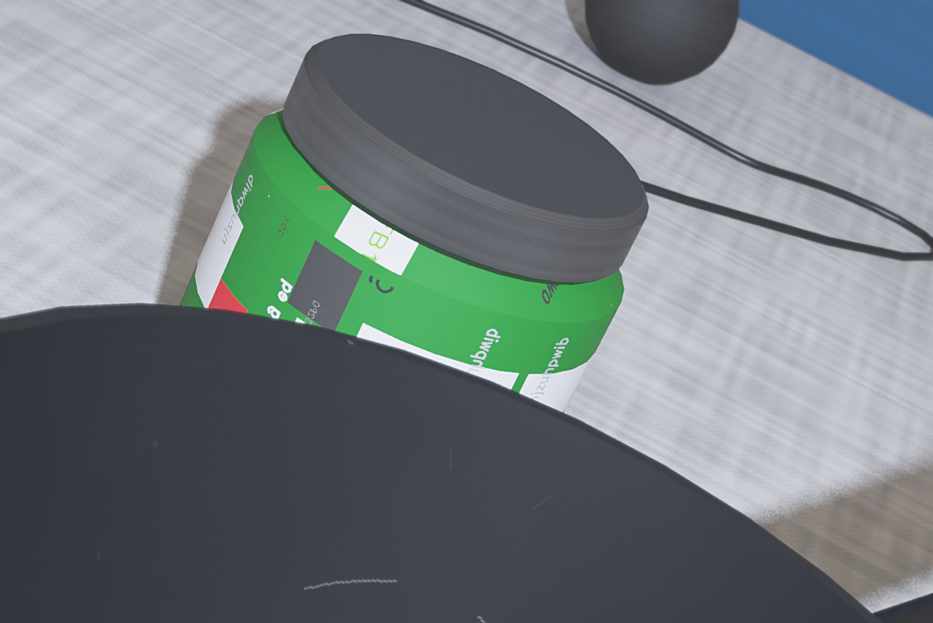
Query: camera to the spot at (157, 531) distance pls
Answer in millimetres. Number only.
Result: 361
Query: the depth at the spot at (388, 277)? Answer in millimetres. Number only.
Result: 436
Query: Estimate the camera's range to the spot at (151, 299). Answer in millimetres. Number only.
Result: 560
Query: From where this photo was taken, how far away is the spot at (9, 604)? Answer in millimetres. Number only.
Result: 352
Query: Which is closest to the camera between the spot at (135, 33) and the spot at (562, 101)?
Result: spot at (135, 33)
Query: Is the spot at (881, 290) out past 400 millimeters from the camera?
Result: yes
